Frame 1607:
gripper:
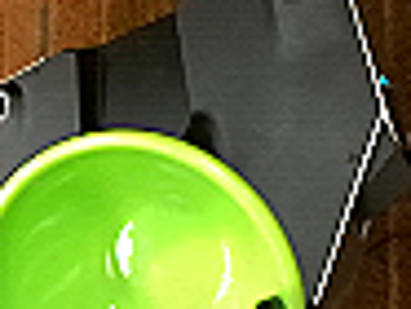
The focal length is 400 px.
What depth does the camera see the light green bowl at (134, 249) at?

About 6.7 in.

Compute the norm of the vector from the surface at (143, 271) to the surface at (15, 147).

About 23.1 in.

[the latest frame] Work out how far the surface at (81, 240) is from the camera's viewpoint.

About 6.6 in.

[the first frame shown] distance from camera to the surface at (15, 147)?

About 26.7 in.

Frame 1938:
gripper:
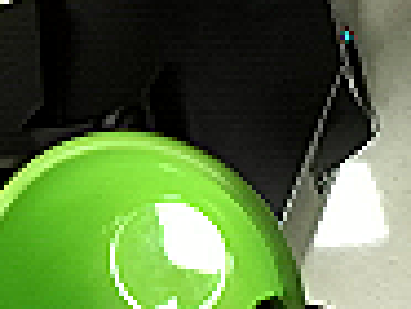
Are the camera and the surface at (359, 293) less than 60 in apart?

Yes.

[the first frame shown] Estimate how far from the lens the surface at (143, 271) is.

About 6.6 in.

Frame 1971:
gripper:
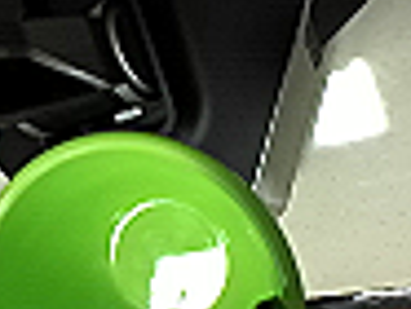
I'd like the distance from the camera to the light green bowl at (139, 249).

About 7.9 in.

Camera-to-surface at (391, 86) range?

About 27.0 in.

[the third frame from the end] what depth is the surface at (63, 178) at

About 6.2 in.

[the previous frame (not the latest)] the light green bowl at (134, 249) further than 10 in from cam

No.

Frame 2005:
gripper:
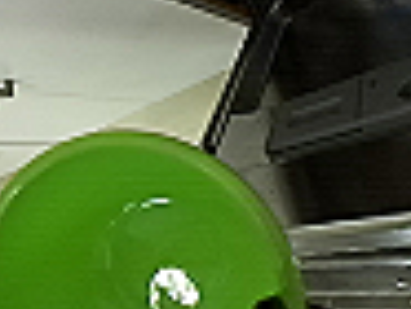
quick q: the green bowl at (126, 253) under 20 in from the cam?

Yes.

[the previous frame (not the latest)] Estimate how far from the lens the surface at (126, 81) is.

About 16.9 in.

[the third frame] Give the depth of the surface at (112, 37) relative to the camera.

About 16.4 in.

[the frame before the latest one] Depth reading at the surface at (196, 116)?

About 18.3 in.

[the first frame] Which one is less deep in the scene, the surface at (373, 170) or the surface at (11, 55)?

The surface at (373, 170).

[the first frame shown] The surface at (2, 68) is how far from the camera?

About 43.7 in.

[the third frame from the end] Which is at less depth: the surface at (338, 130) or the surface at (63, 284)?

The surface at (63, 284).

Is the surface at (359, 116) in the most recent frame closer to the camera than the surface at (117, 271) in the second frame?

No.

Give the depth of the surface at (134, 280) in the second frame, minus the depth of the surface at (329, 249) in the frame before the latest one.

-24.5 in.

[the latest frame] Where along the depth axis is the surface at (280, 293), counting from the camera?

About 4.7 in.

